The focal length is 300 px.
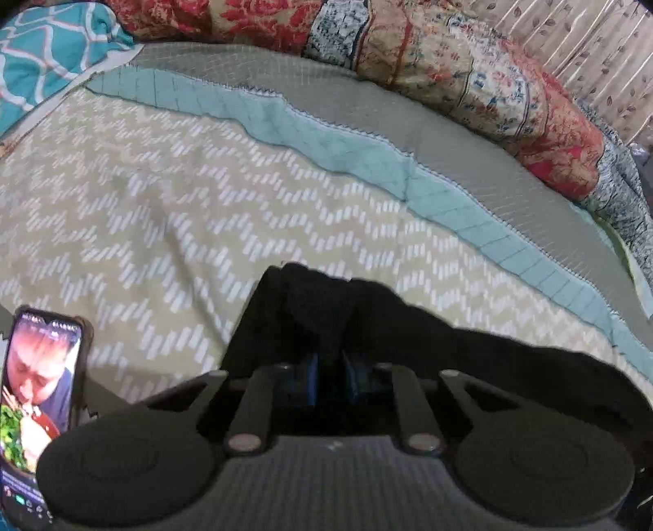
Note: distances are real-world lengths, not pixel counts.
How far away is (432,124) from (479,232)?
0.20 m

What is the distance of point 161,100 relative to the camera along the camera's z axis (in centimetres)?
26.1

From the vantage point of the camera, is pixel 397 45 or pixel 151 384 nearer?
pixel 151 384

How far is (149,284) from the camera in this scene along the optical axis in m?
0.17

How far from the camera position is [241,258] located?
19.8cm

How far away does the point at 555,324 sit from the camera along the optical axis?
11.82 inches

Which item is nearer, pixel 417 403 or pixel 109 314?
pixel 417 403

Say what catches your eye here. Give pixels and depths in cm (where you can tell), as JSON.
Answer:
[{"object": "teal patterned cloth", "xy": [45, 53]}, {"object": "lit screen", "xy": [37, 388]}, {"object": "black fabric pants", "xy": [408, 327]}, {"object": "pale teal strip", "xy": [327, 139], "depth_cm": 30.2}]

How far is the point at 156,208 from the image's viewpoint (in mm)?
190

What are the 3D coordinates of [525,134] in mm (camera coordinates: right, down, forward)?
(338, -260, 415)

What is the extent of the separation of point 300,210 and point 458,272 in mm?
157

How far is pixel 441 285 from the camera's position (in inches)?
10.15

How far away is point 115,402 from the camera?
0.423 feet

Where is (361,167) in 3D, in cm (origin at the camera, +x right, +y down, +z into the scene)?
(2.8, -11.6, 29.5)

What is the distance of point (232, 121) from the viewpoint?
271 mm

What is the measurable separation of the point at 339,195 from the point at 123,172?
0.638 ft

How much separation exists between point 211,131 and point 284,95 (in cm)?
12.1

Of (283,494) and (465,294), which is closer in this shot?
(283,494)
